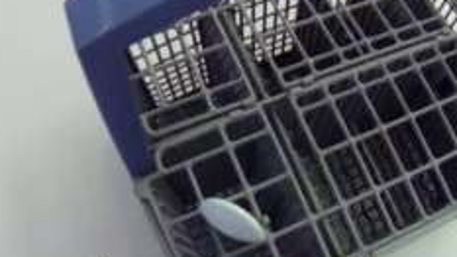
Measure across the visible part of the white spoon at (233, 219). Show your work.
True size ≈ 2.6 cm
Edges: (200, 203), (268, 237)
Apparent size = sqrt((268 - 200)^2 + (237 - 203)^2) = 76 px
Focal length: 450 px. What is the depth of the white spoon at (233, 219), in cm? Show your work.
Depth = focal length * true size / apparent size = 450 * 2.6 / 76 = 15.4 cm
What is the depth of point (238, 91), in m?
0.181
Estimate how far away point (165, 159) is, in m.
0.170
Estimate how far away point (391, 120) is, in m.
0.187
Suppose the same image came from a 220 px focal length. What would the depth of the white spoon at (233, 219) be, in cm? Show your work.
Depth = focal length * true size / apparent size = 220 * 2.6 / 76 = 7.5 cm
